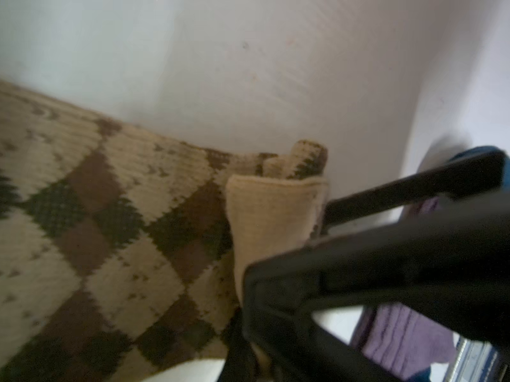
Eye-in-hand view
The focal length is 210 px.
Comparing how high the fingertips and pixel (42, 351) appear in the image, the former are higher.
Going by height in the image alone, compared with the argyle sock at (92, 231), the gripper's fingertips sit lower.
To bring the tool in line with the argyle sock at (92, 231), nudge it left.
